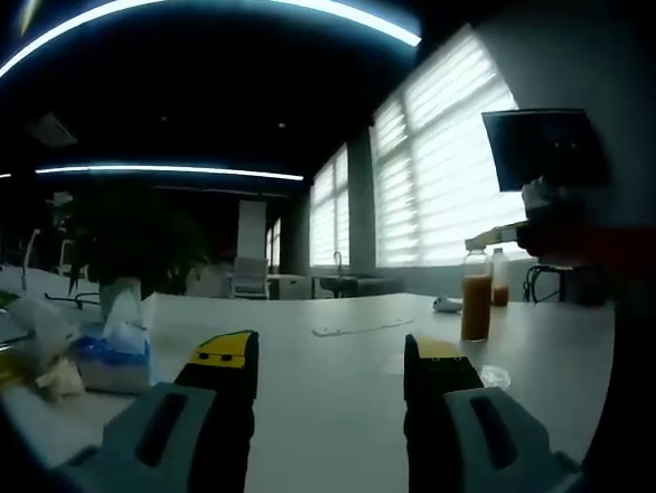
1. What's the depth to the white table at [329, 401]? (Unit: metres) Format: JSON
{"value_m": 0.27}
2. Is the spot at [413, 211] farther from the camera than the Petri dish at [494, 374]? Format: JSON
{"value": true}
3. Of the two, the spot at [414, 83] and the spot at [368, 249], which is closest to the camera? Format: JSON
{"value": "spot at [414, 83]"}
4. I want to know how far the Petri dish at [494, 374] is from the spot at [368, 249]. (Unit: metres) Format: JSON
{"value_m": 2.45}
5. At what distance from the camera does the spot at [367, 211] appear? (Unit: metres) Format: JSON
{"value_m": 2.74}
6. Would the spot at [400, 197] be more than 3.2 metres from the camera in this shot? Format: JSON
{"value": false}
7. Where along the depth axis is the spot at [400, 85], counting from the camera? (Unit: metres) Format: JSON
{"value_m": 2.10}
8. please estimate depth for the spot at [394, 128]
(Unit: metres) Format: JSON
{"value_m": 2.25}
